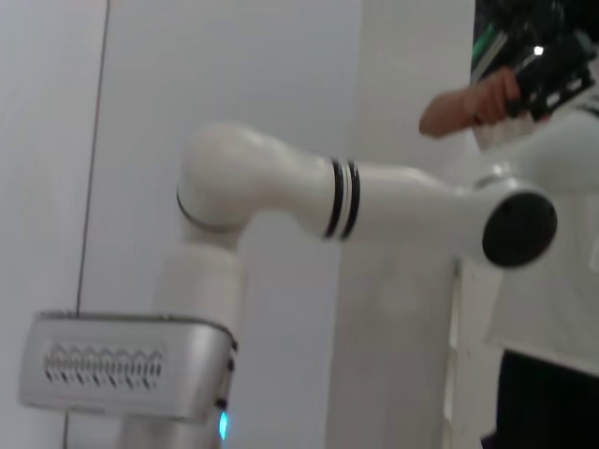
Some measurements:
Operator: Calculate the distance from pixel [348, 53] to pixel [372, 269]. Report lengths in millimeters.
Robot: 987
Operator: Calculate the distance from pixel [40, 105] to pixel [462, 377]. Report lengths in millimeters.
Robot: 1433
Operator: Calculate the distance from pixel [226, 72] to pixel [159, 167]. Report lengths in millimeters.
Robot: 183
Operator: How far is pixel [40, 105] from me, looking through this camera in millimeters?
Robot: 730
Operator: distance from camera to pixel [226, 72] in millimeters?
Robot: 893
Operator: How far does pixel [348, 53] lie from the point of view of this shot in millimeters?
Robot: 901
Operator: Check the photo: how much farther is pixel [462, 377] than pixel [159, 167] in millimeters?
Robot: 853
